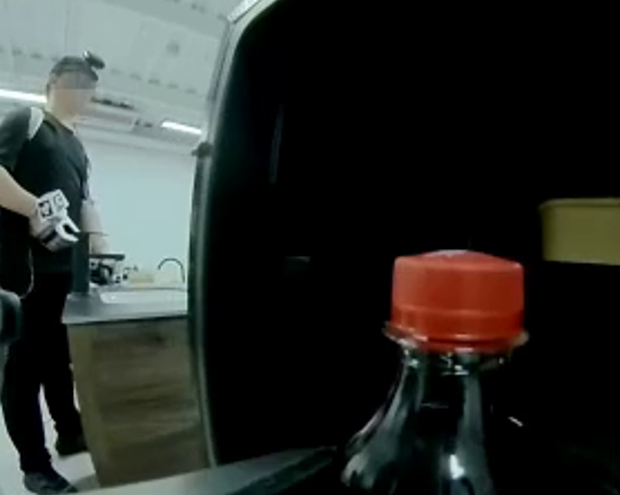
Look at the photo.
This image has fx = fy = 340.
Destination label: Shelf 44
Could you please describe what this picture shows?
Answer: A dark bottle with a red cap stands in the foreground against a very dark area, while a person in dark clothes and a white glove stands near a counter in a bright room on the left.
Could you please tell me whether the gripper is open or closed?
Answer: Can't tell; its jaws aren't clearly visible.
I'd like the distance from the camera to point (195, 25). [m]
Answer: 2.820
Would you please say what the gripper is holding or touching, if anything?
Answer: Nothing that can be clearly seen.
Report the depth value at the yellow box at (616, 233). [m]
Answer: 0.144
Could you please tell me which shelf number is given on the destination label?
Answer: The label gives shelf number 44.
